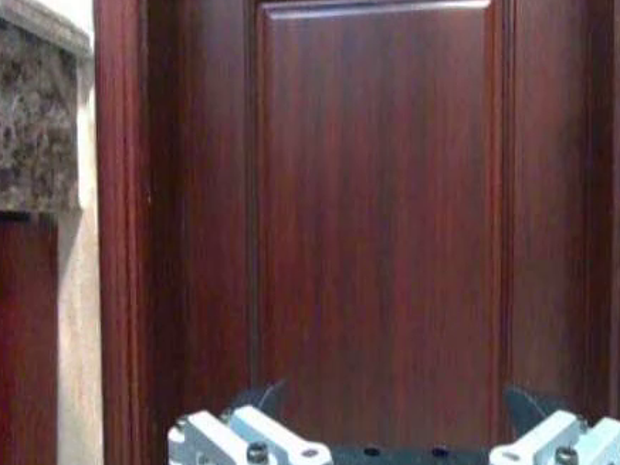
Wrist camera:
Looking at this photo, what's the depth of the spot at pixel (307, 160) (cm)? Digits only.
81.2

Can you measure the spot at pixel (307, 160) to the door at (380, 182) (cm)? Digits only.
13.2

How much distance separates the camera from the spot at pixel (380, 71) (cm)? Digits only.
78.1

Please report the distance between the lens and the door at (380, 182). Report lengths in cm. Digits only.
78.3

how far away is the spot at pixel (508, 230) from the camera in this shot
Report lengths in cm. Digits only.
73.1

